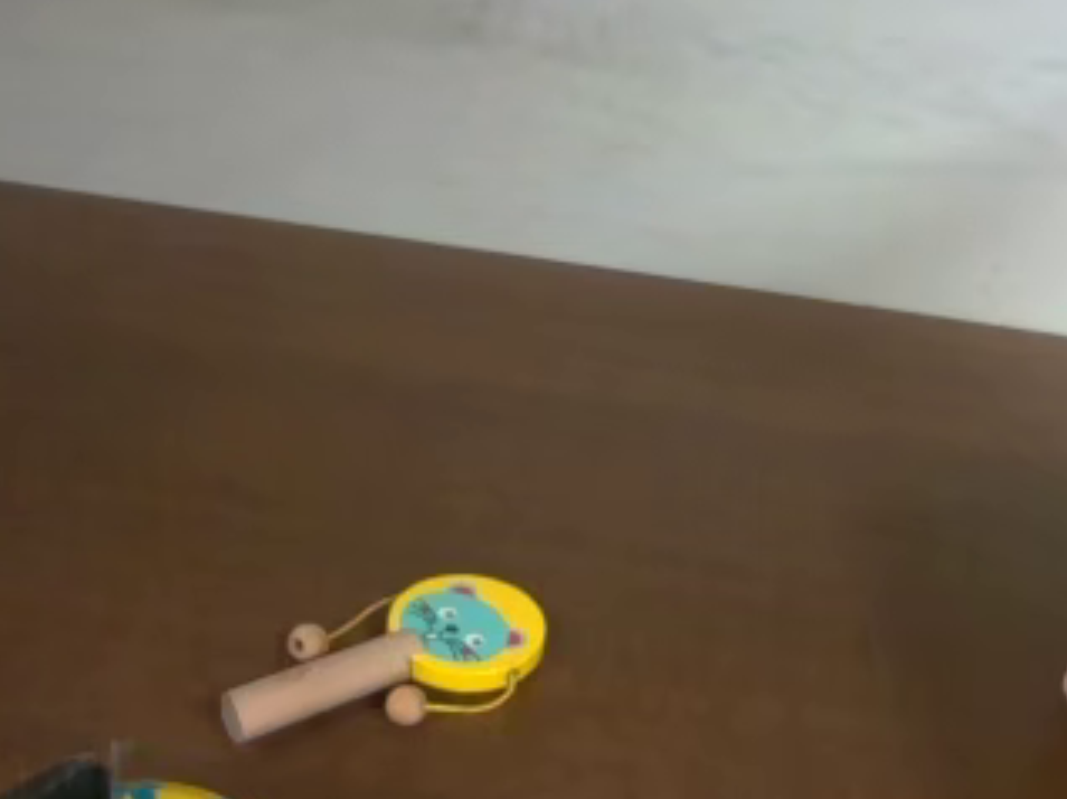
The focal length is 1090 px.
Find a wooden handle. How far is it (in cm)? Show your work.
Pixel: (273, 699)
Opposite edges: (227, 719), (416, 650)
Apparent size = √((416 − 227)² + (719 − 650)²) = 201 px
Real size ≈ 5.6 cm
Depth = focal length × real size / apparent size = 1090 × 5.6 / 201 = 30.4 cm
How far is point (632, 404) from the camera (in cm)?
49.8
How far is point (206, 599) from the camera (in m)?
0.35
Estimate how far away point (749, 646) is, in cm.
36.8
